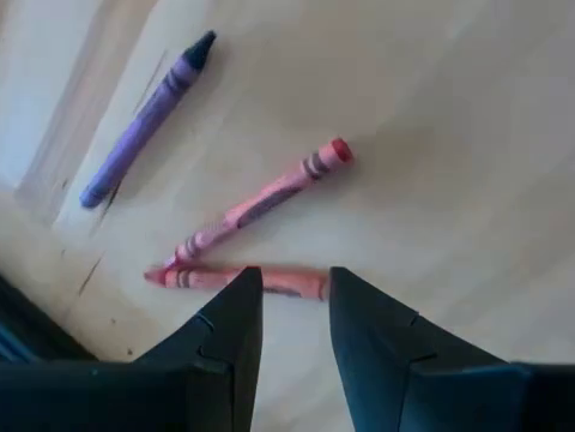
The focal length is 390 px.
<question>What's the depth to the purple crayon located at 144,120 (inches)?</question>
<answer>5.8 in.</answer>
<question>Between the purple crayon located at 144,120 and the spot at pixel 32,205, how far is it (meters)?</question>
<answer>0.085 m.</answer>
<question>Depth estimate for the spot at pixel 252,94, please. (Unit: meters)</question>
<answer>0.136 m.</answer>
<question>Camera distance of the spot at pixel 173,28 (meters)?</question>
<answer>0.136 m.</answer>
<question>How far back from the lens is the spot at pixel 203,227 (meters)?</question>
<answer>0.161 m.</answer>
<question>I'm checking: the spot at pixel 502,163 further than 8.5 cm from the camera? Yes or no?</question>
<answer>Yes.</answer>
